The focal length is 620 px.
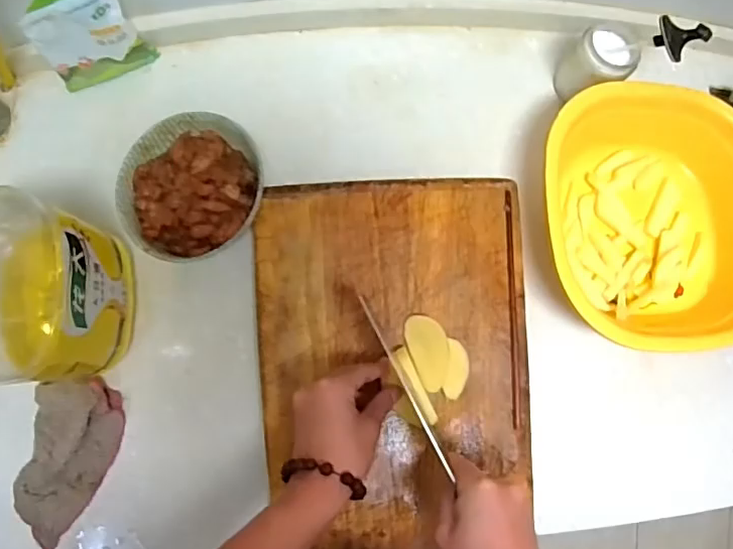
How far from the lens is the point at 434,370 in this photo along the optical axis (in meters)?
0.59

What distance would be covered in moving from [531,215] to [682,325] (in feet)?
0.69

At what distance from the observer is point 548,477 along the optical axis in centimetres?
61.4

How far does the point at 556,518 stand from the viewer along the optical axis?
610 millimetres

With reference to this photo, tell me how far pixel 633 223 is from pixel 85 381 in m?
0.61

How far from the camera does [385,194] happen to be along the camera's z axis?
63.6 centimetres

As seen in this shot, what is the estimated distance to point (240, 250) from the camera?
638 millimetres

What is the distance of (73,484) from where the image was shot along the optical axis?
60.3 cm

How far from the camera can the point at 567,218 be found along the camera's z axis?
64.7 centimetres

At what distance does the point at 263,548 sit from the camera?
41.5 cm

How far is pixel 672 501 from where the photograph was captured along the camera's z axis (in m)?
0.62

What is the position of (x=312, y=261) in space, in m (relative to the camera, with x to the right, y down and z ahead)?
(-0.054, -0.014, 0.627)

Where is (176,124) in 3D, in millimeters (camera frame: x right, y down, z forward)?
(-193, -156, 598)

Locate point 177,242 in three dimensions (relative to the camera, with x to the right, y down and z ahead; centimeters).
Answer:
(-18.8, -3.6, 59.9)
